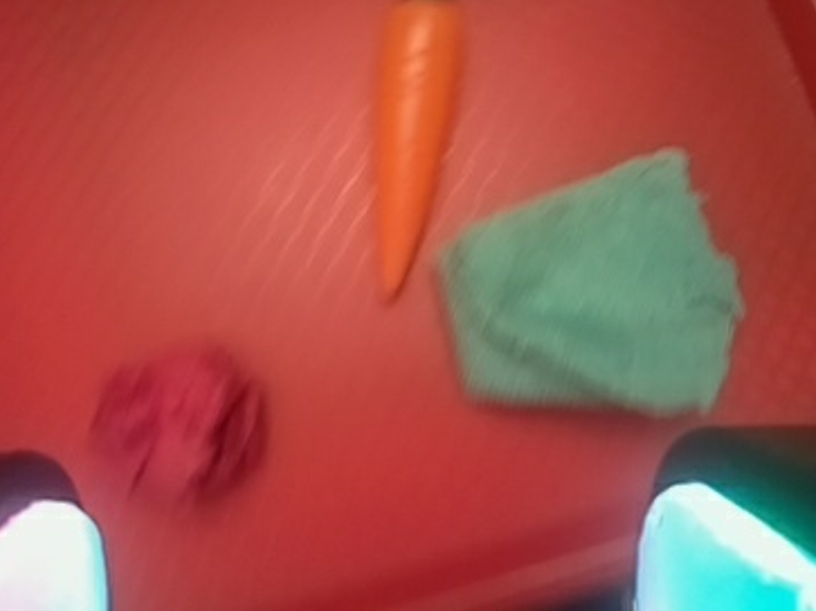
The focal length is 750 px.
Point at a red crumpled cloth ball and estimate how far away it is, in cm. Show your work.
Position in the image: (180, 423)
Edges: (94, 451), (267, 408)
Size in pixels = sqrt((267 - 94)**2 + (451 - 408)**2) = 178 px
Physical size ~ 5.4 cm
Depth = focal length * physical size / size in pixels = 750 * 5.4 / 178 = 22.8 cm
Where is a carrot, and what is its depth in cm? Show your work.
Position in the image: (419, 106)
Edges: (375, 101), (458, 109)
Size in pixels = sqrt((458 - 375)**2 + (109 - 101)**2) = 83 px
Physical size ~ 2.8 cm
Depth = focal length * physical size / size in pixels = 750 * 2.8 / 83 = 25.3 cm
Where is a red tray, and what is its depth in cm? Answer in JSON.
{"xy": [25, 124], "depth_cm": 26.8}
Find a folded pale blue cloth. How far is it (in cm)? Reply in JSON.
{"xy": [594, 286], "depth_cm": 23.4}
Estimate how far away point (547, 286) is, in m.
0.234
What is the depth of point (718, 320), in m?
0.229
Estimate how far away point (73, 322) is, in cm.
25.5
